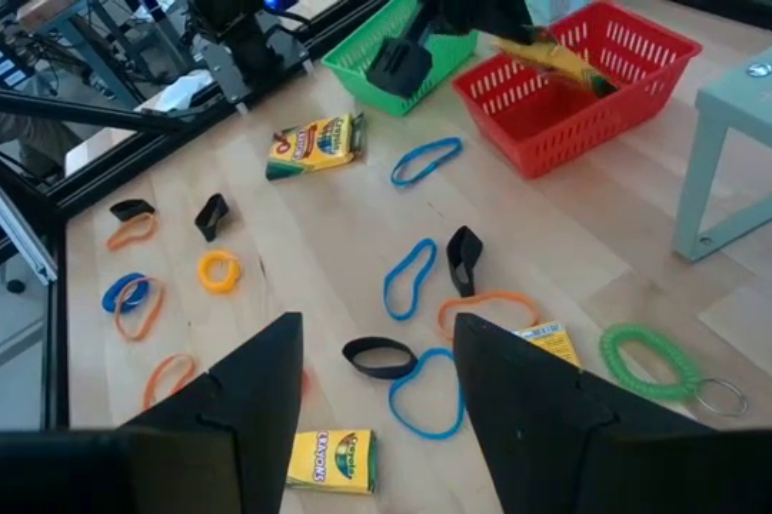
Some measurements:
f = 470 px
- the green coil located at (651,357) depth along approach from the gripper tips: 0.149m
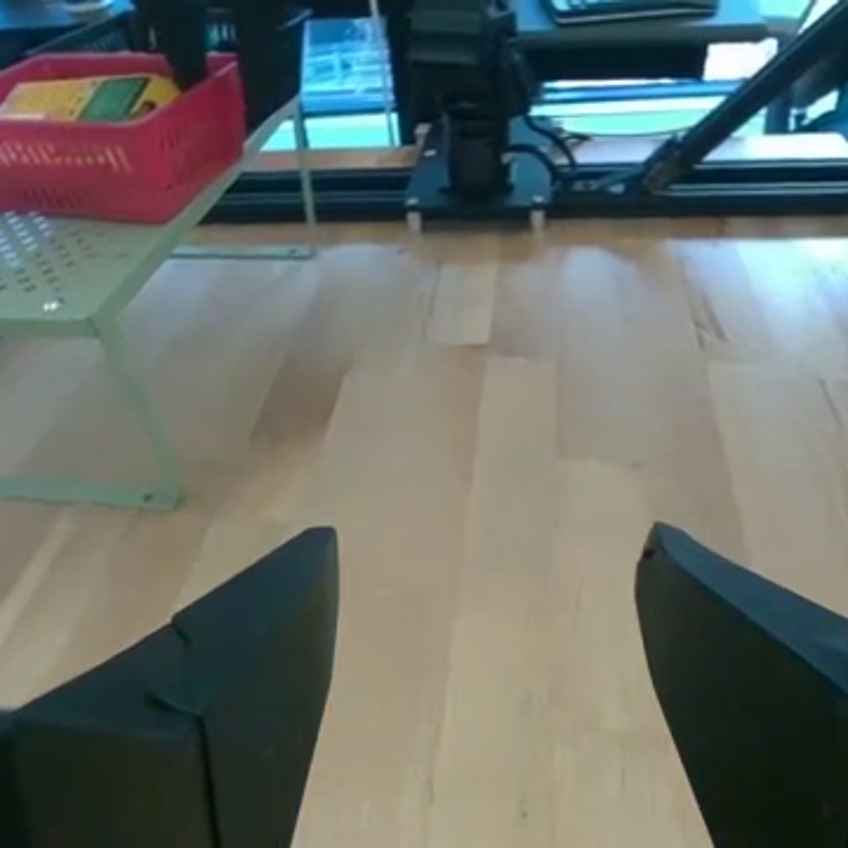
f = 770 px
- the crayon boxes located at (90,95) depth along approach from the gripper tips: 0.341m
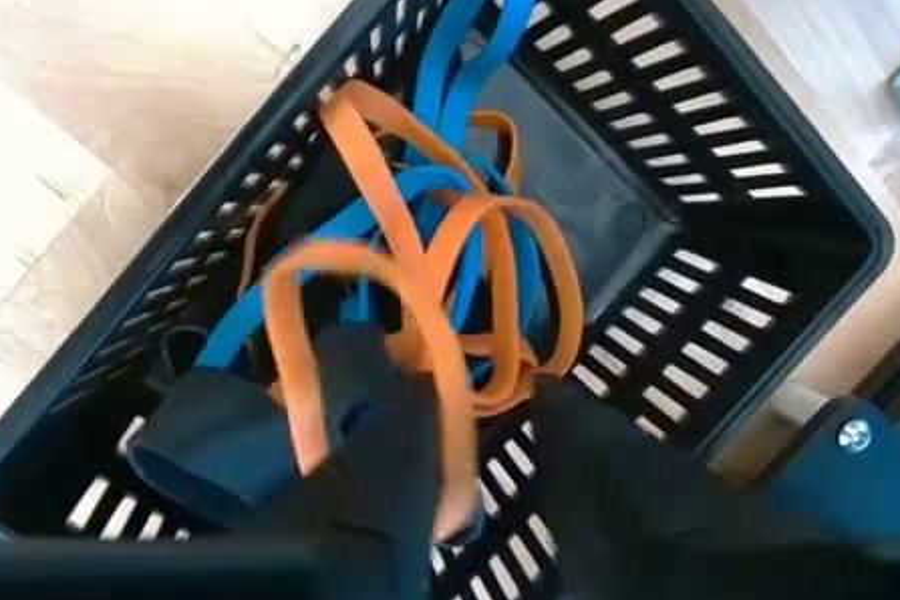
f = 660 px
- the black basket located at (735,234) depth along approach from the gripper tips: 0.061m
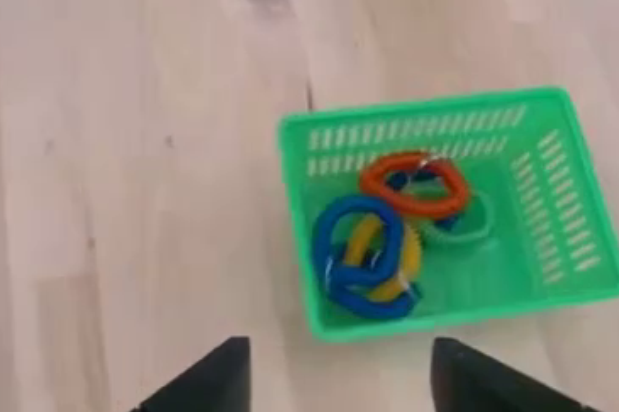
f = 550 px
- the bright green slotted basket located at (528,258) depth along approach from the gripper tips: 0.201m
